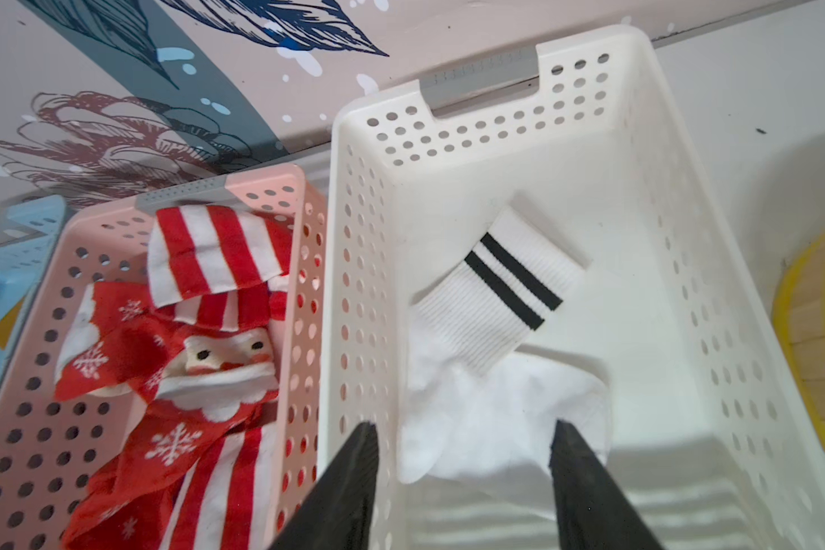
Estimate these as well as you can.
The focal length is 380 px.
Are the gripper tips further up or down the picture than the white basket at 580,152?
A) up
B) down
B) down

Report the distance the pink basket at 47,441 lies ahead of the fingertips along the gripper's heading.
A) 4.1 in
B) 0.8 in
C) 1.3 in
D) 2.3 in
A) 4.1 in

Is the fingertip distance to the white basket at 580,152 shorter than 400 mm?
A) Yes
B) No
A) Yes

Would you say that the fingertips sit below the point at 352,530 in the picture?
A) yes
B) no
B) no

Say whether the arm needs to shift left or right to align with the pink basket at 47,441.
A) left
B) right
A) left

